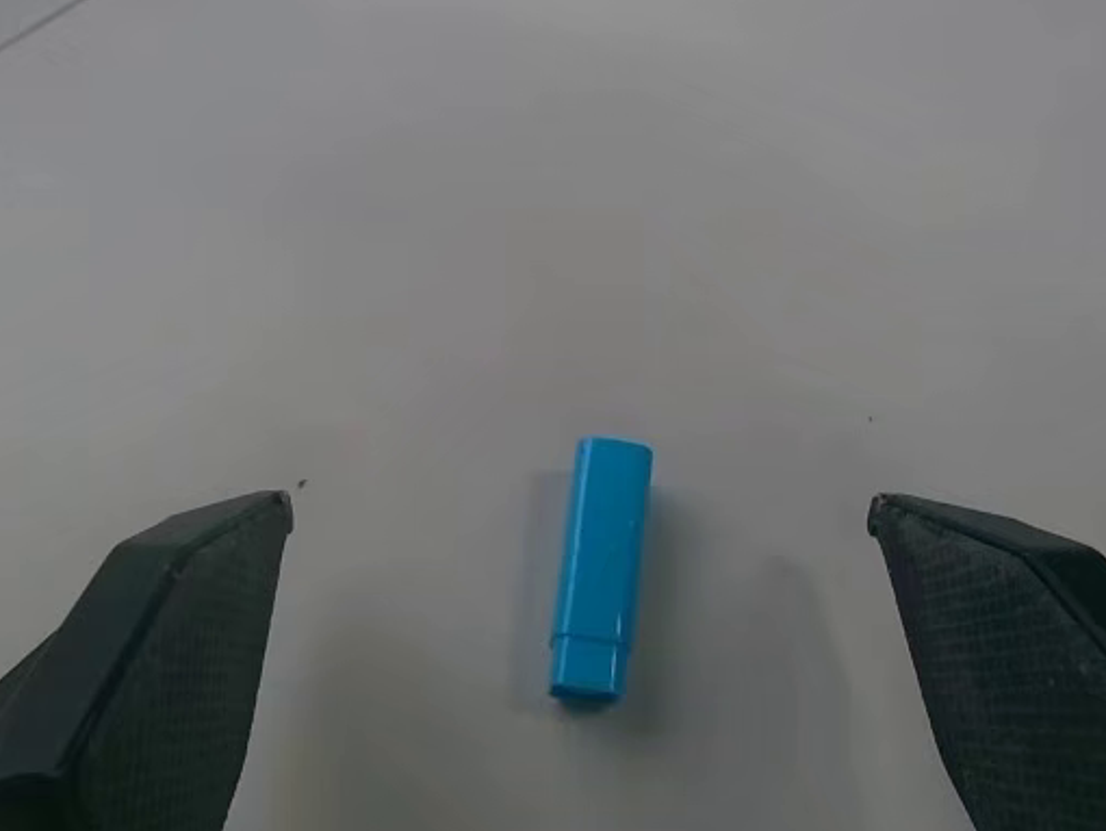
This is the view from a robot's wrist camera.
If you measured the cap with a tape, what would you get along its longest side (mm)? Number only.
34
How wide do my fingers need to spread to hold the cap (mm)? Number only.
10
